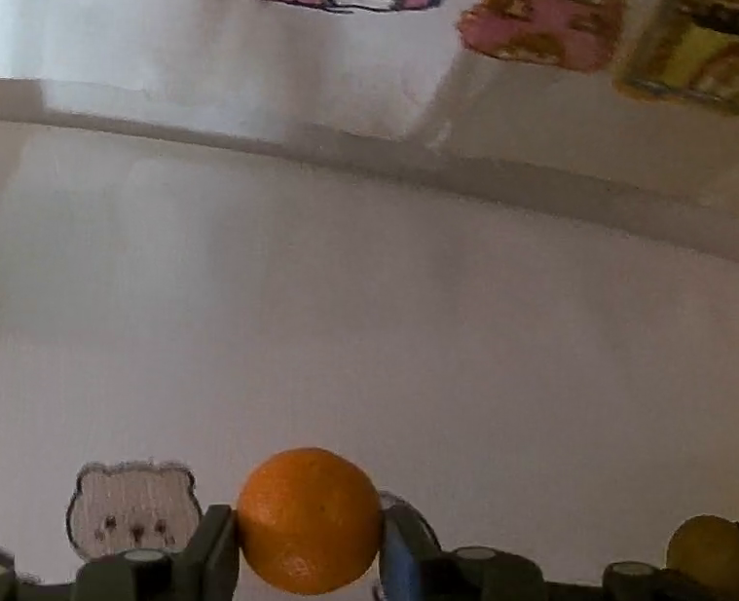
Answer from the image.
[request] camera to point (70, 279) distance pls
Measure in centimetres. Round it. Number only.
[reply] 20
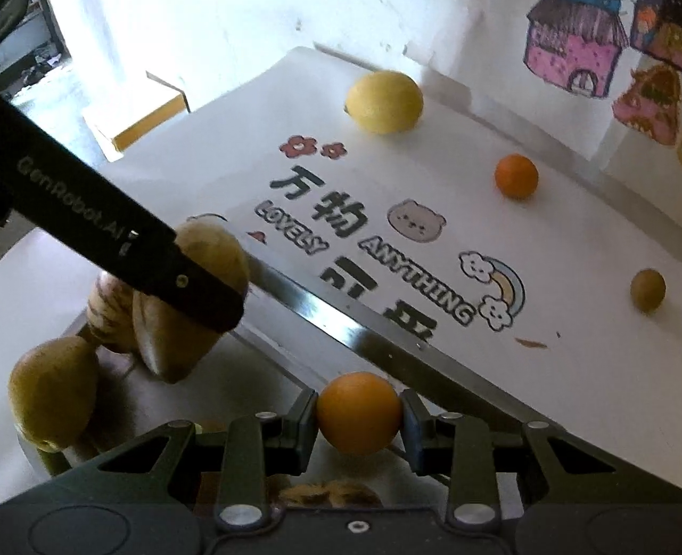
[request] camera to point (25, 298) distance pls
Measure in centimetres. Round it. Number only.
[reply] 26
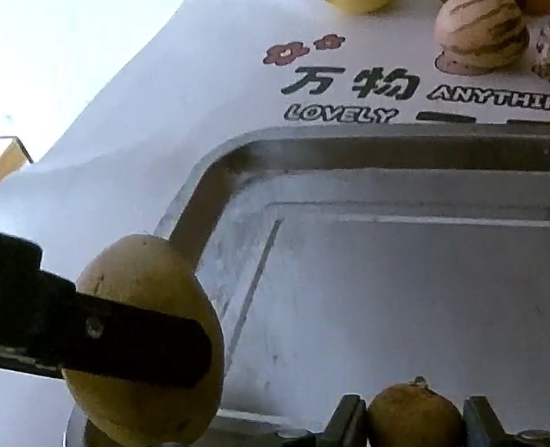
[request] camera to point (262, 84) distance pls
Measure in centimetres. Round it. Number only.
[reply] 37
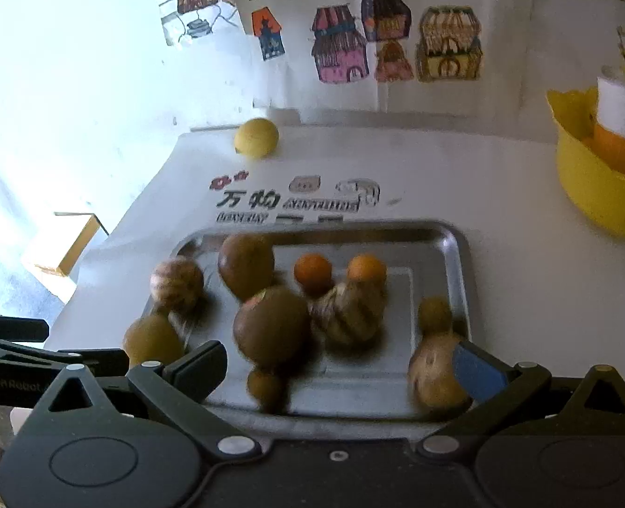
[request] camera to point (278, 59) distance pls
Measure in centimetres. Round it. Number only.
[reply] 44
